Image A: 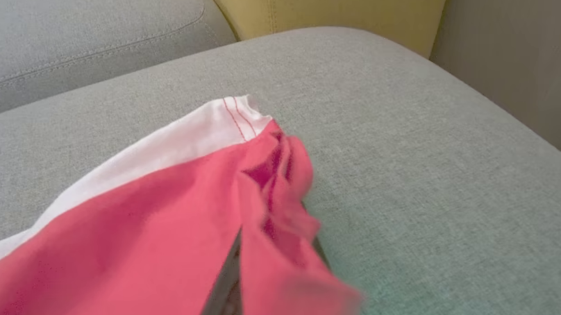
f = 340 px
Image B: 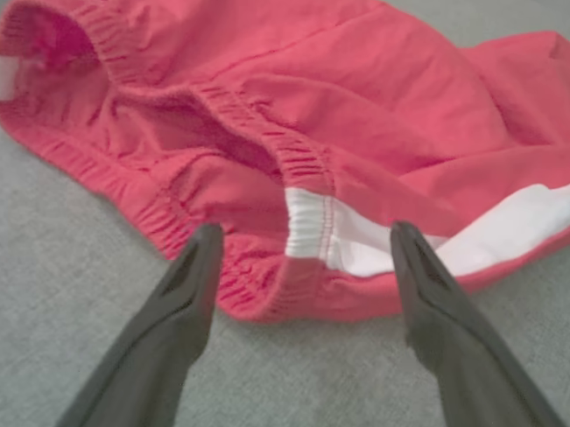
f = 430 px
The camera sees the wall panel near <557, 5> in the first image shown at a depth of 16.5 in.
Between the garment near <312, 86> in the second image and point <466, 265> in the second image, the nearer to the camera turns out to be point <466, 265> in the second image.
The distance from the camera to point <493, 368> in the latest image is 2.6 in.
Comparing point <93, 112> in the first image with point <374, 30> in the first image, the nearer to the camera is point <93, 112> in the first image.
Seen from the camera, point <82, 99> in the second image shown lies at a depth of 7.4 in.
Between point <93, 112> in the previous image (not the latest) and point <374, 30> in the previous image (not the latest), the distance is 14.9 in.
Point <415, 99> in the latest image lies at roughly 7.9 in from the camera.
